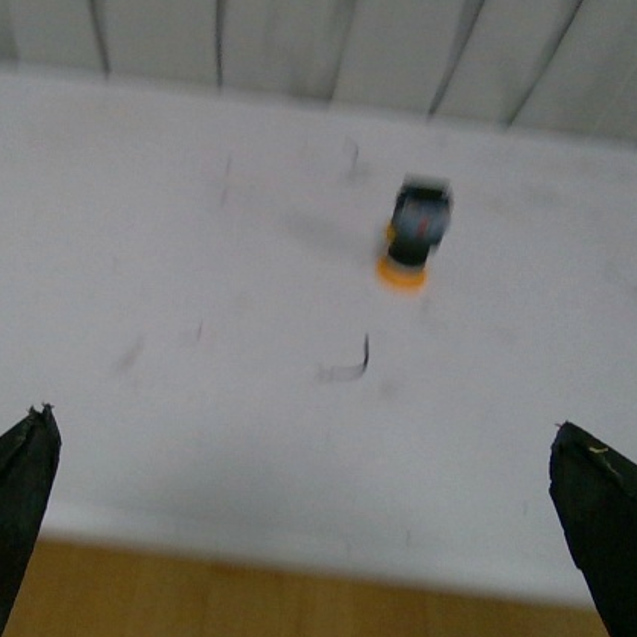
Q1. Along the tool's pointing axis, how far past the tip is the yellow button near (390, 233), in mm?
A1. About 316 millimetres

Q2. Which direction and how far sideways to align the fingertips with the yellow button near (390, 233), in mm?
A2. 97 millimetres right

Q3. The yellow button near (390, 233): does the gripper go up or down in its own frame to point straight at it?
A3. Down

